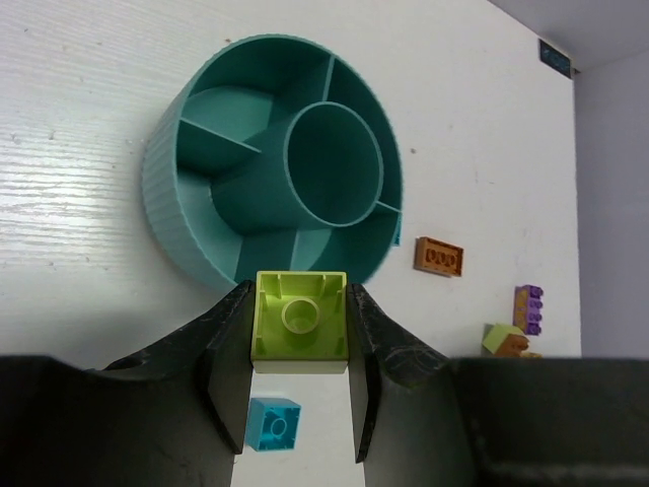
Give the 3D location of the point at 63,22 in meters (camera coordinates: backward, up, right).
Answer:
(-0.235, 0.134, -0.151)

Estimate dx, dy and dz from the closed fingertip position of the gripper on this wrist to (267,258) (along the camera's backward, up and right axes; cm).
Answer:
(-8.5, 1.0, -2.4)

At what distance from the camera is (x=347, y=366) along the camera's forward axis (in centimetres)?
13.2

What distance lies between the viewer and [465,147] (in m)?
0.462

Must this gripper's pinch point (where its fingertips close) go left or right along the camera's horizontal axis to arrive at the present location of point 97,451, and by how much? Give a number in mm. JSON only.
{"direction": "left", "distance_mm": 21}

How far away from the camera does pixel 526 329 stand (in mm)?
496

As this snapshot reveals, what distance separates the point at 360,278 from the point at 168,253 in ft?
0.378

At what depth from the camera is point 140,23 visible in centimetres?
26.0

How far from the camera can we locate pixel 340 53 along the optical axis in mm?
357

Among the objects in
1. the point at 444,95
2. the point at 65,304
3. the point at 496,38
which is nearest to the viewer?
the point at 65,304

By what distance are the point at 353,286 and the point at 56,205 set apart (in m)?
0.193

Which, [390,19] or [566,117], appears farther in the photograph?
[566,117]

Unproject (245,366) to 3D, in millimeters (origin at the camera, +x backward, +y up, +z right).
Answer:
(-116, -35, -21)

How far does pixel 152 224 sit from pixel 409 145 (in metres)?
0.274

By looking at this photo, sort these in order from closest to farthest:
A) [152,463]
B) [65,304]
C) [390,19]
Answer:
[152,463]
[65,304]
[390,19]

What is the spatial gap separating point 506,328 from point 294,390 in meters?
0.276

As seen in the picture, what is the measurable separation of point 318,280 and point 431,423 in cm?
9.8

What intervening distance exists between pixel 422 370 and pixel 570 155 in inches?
27.33

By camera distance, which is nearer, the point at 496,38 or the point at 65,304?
the point at 65,304

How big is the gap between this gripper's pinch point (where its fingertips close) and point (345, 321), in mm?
21

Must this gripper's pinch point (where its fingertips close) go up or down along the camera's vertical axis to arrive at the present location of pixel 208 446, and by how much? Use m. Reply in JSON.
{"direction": "down", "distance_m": 0.023}

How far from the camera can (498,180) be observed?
50.1 centimetres

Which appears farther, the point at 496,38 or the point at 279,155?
the point at 496,38

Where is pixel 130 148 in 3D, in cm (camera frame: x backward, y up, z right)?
(-25.5, 6.4, -12.0)

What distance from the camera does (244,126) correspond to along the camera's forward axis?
0.274 metres

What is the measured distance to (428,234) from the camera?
0.418 m

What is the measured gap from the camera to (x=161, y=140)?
0.192m
